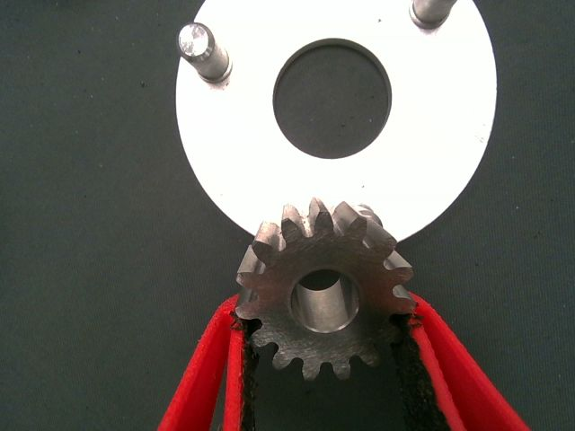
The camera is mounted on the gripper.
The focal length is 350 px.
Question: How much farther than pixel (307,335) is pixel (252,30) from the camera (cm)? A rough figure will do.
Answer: 7

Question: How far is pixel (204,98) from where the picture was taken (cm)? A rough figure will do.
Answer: 15

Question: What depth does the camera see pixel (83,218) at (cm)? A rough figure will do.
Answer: 17

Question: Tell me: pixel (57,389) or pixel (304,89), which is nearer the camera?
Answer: pixel (304,89)

